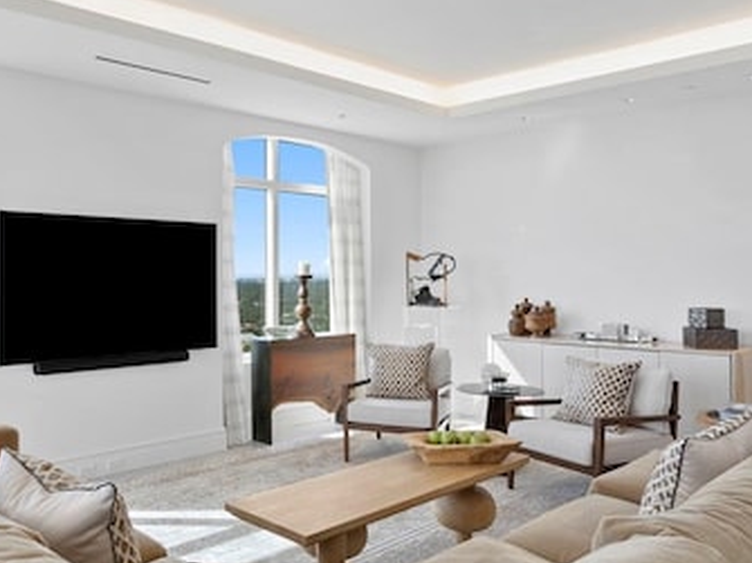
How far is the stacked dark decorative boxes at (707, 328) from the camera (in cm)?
521.3
